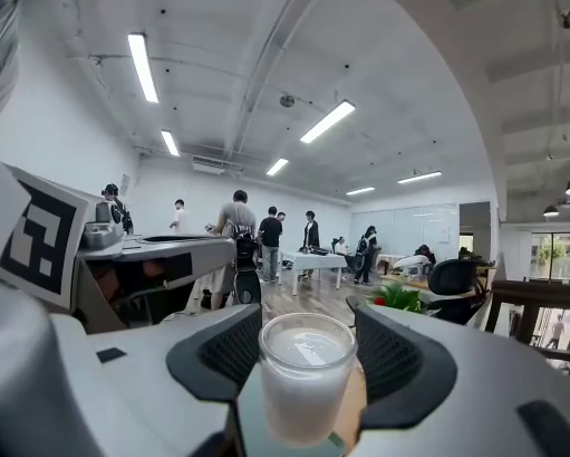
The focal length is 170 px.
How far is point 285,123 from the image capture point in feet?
11.670

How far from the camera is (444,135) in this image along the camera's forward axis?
2.532 metres

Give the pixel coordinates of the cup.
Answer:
(303, 386)

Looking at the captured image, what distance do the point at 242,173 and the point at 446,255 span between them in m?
6.684

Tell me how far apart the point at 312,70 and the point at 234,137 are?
2506mm

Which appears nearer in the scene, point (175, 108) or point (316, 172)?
point (175, 108)

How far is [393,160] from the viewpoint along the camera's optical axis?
4.189 metres

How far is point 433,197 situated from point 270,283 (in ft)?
17.428

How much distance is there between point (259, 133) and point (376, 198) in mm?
4775

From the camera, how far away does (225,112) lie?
312.4 cm

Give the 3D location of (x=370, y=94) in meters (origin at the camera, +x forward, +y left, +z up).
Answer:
(2.251, -1.443, 2.378)

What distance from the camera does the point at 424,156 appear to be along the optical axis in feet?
11.716

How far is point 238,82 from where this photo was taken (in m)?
2.294

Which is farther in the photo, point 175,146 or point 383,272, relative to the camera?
point 383,272

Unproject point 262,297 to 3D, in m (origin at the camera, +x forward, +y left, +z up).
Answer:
(2.983, 0.423, -1.258)

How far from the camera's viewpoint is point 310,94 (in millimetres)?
2567

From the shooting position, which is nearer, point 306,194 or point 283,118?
point 283,118

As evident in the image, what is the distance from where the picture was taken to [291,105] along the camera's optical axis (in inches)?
78.17
